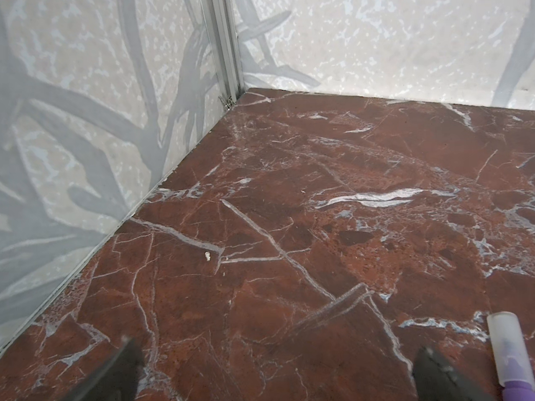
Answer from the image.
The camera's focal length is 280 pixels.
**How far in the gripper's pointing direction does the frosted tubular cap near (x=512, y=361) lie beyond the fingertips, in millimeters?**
The frosted tubular cap near (x=512, y=361) is 36 mm ahead.

